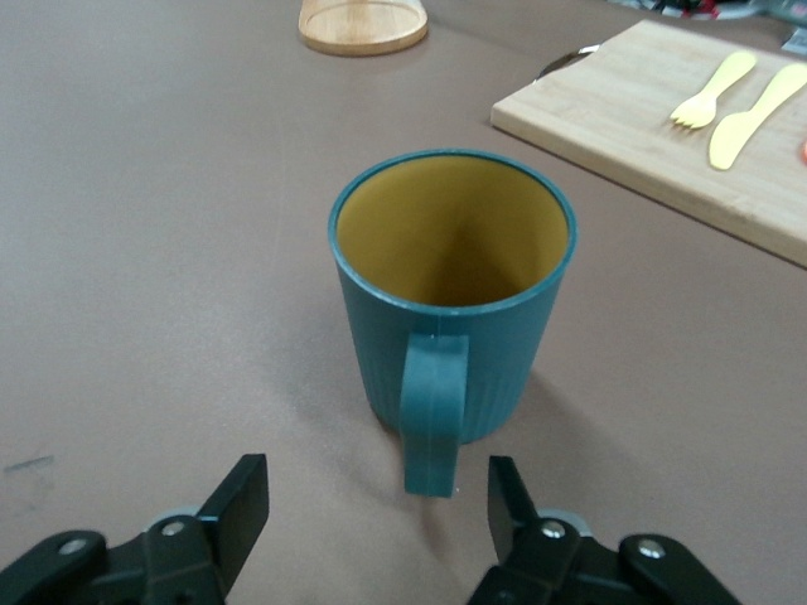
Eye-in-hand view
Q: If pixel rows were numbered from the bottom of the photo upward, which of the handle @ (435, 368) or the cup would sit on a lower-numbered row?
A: The handle.
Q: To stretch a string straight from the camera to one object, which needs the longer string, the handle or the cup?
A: The cup.
